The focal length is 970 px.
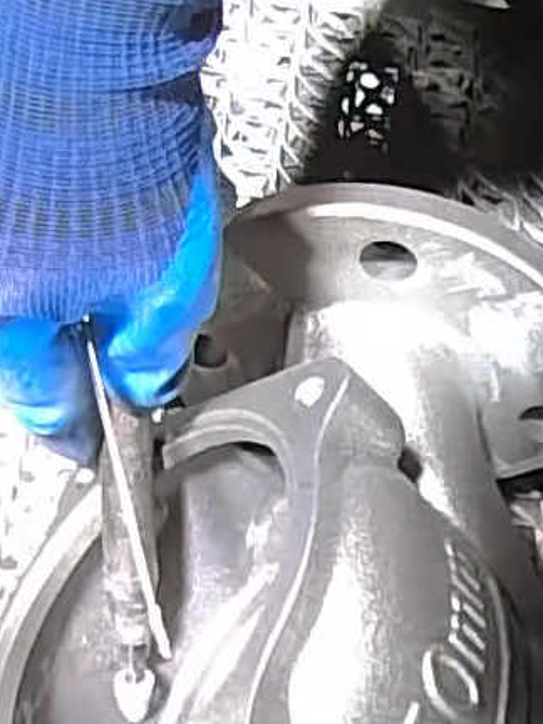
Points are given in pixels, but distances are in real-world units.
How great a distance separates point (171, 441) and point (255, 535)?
0.057 metres

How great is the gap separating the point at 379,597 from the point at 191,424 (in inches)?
3.59

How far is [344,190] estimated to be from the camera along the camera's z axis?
30.1 centimetres

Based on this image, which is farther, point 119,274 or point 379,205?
point 379,205

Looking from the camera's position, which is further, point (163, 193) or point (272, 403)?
point (272, 403)

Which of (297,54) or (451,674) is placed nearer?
(451,674)

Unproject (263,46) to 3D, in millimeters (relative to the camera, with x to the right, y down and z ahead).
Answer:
(-4, -152, 451)

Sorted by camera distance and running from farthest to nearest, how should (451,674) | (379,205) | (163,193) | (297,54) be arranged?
(297,54) > (379,205) > (451,674) > (163,193)

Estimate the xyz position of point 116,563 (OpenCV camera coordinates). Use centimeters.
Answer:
(-4.5, 5.8, 28.8)

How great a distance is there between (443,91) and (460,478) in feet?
0.742

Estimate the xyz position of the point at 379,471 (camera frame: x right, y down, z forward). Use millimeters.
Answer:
(26, 26, 243)

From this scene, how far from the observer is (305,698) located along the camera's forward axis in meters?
0.202

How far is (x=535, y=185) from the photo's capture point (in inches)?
17.67

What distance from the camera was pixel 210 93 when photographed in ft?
1.463

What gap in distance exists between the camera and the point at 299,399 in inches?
9.84

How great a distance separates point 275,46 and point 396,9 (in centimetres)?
6.0

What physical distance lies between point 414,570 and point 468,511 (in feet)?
0.227

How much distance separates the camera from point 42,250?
0.201 metres

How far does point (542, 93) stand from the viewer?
451 mm

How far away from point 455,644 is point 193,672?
128mm

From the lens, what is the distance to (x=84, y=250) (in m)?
0.202

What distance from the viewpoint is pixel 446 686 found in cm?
22.1

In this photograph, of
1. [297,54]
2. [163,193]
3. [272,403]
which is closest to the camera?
[163,193]
